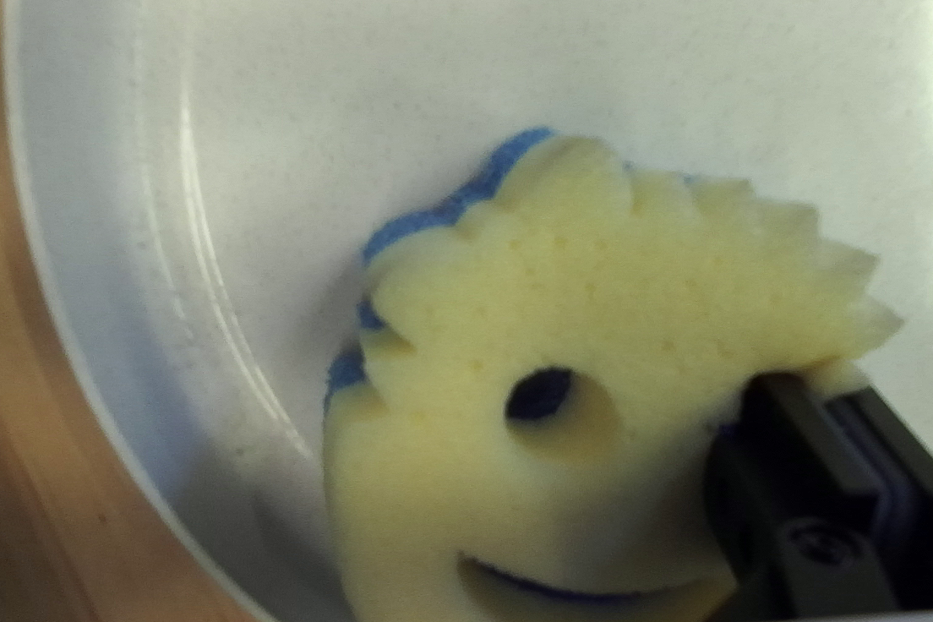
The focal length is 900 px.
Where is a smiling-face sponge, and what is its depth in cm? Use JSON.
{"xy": [595, 288], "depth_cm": 13.8}
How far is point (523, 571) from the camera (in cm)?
15.8
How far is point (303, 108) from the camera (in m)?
0.158
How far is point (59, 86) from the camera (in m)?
0.139
